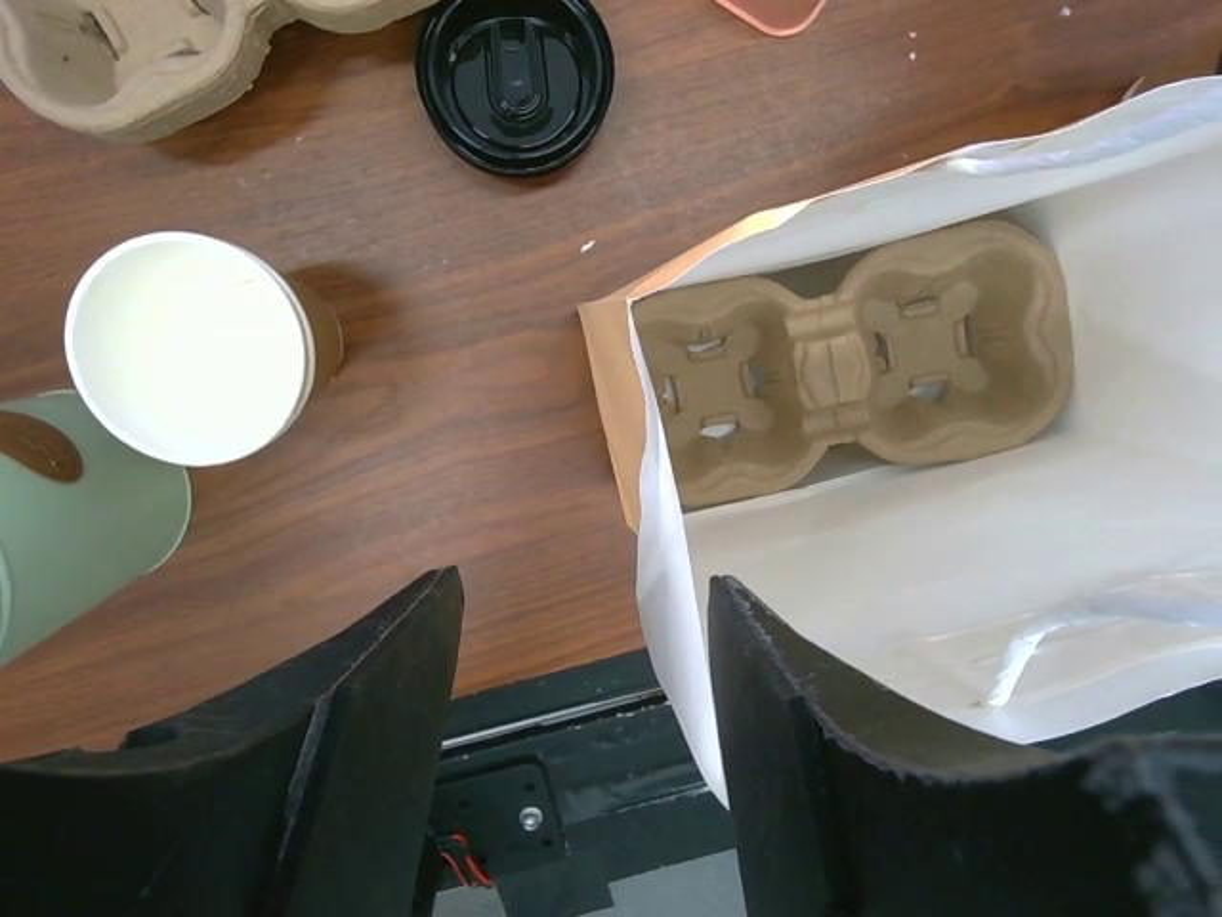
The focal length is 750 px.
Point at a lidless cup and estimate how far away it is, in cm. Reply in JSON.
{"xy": [188, 348], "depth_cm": 28.3}
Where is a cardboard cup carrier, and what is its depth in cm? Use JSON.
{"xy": [850, 365], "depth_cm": 35.3}
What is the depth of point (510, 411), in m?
0.40
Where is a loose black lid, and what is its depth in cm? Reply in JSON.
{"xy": [518, 79], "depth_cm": 35.0}
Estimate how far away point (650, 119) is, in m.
0.38
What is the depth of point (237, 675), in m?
0.42
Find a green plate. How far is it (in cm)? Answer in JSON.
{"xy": [77, 526], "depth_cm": 30.5}
